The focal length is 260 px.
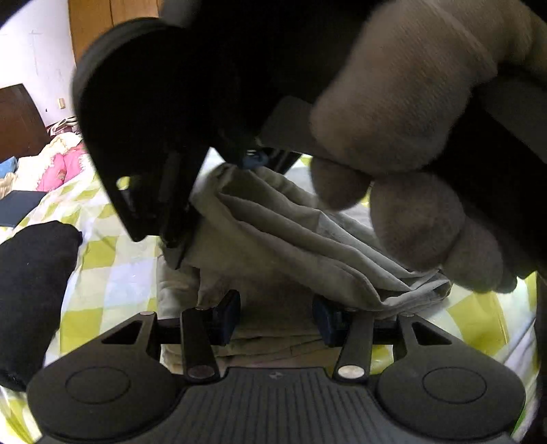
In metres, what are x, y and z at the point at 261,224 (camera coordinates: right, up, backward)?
(-0.007, 0.007, -0.117)

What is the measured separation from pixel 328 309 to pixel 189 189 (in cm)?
7.9

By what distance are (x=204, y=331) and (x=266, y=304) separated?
2.31 inches

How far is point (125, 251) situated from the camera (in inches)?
10.08

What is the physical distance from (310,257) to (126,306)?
0.595 ft

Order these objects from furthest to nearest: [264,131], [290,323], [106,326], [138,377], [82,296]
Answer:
[82,296]
[106,326]
[290,323]
[264,131]
[138,377]

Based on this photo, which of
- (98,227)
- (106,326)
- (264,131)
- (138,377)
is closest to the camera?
(138,377)

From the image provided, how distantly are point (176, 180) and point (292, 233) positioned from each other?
0.193 ft

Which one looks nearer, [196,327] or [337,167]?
[337,167]

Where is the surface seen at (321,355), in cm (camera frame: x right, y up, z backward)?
(2.6, -6.8, -13.6)

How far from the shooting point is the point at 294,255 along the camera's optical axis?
0.384ft

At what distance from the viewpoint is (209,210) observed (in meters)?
0.109

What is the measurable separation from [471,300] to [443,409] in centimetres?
15.6

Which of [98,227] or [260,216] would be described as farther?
[98,227]

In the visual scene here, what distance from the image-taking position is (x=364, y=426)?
0.041 meters

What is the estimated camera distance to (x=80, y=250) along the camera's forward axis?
0.863 ft

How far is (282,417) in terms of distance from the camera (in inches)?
1.78

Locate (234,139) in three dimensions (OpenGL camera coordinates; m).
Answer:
(-0.013, 0.031, -0.075)

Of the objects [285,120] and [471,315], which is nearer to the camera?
[285,120]

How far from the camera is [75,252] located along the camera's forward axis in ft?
0.830

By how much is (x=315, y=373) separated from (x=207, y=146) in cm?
7.9

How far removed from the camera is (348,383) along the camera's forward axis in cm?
5.7

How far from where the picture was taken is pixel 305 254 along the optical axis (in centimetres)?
12.0
